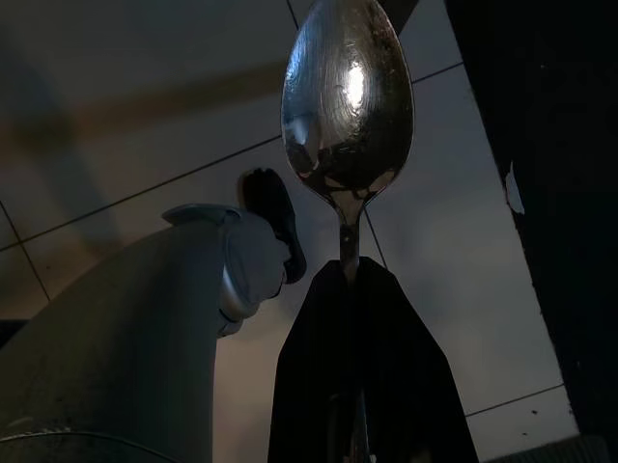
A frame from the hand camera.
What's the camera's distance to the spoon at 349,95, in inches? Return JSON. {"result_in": 4}
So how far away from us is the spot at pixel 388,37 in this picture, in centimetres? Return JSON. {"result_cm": 10}
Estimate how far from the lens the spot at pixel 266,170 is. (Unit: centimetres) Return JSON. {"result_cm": 63}
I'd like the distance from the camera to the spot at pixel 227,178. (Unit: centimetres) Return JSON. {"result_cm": 64}
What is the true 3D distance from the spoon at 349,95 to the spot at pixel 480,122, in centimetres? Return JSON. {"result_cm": 57}
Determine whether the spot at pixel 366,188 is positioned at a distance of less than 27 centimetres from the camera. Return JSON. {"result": true}
